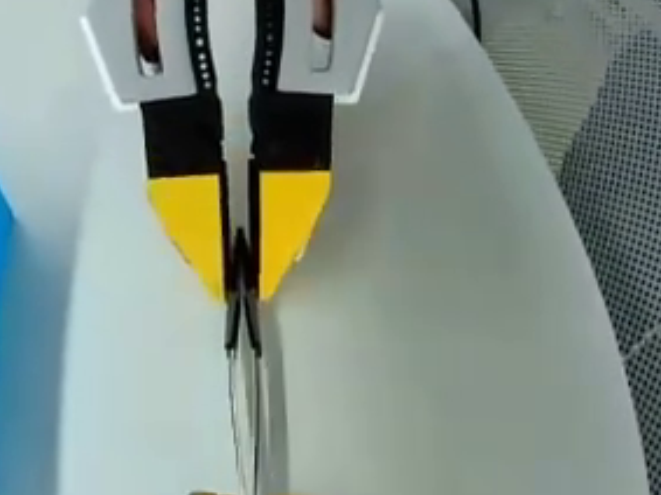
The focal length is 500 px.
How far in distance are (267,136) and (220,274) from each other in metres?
0.04

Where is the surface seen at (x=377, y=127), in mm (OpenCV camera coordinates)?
(22, -54, 217)

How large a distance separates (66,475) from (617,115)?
0.29 m

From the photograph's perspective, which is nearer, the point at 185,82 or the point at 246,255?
the point at 185,82

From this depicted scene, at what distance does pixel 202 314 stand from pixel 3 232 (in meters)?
0.08

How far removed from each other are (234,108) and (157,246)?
7.7cm

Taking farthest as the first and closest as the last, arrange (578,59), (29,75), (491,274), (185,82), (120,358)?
(578,59)
(29,75)
(491,274)
(120,358)
(185,82)

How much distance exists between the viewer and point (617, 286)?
0.706 ft

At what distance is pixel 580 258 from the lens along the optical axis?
19.6cm

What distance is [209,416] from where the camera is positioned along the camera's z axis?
0.460 feet

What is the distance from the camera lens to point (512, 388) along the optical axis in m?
0.16

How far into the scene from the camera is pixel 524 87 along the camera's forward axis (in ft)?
0.92

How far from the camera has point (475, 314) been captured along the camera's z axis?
174mm

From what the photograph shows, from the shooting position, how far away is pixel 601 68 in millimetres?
238

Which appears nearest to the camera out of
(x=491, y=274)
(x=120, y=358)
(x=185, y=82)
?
(x=185, y=82)

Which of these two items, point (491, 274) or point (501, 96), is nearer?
point (491, 274)

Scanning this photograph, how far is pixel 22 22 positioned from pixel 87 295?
0.686 ft

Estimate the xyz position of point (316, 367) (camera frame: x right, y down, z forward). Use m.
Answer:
(-0.004, 0.038, 0.154)

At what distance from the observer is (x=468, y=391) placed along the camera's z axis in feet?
0.52

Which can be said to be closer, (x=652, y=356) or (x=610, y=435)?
(x=610, y=435)

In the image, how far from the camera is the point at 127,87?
0.12 m

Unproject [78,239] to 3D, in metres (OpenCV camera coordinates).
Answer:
(-0.093, -0.004, 0.166)

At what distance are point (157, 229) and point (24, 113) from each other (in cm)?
10.3
